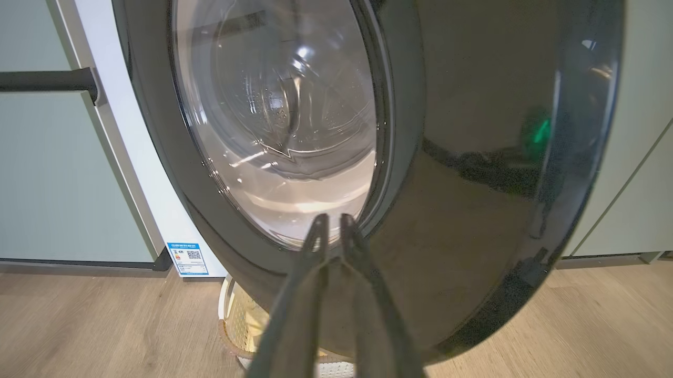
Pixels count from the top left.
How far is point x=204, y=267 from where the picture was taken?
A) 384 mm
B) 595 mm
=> B
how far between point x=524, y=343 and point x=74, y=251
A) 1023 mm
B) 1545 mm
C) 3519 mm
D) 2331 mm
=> A
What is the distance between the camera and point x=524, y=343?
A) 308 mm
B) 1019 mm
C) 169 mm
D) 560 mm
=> D
